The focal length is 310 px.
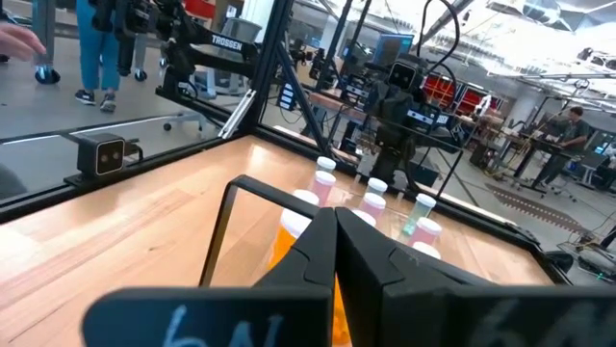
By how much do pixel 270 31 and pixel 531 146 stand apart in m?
4.576

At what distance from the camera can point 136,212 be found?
0.372 metres

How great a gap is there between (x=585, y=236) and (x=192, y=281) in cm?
423.2

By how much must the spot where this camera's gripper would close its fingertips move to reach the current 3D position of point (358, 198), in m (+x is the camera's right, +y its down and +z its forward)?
(0.095, 0.032, 0.545)

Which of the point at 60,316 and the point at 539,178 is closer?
the point at 60,316

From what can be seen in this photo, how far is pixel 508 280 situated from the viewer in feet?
1.749

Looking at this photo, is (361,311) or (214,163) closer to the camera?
(361,311)

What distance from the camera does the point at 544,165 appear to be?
4.147 metres

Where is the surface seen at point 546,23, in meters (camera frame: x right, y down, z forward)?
(2.860, -1.795, 3.720)

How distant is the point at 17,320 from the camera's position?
0.725ft

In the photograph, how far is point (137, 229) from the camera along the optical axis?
0.345 metres

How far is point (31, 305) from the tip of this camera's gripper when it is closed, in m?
0.264

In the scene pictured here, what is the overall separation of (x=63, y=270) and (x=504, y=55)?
480.9cm

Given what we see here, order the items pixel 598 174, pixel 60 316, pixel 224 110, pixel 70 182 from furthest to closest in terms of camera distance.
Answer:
1. pixel 598 174
2. pixel 224 110
3. pixel 70 182
4. pixel 60 316

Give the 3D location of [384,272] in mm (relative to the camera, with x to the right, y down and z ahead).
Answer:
(16, 21, 66)

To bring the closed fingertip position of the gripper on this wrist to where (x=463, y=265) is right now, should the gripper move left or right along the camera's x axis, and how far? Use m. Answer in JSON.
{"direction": "right", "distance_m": 0.254}

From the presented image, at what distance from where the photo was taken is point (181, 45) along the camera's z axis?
2.655ft

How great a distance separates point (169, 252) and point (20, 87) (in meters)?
3.020

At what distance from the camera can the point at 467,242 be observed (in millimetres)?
627

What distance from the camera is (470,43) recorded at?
397.2 cm

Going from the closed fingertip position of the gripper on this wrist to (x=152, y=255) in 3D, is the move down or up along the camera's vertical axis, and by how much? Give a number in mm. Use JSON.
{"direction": "down", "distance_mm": 65}

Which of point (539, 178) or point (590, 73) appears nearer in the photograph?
point (590, 73)

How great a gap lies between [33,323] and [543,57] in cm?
500.5

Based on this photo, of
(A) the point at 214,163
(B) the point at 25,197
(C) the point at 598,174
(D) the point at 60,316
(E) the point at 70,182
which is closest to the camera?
(D) the point at 60,316

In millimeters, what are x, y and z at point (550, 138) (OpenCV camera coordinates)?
(3162, -460, 4049)

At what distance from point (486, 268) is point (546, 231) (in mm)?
3032

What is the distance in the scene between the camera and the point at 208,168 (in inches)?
21.34
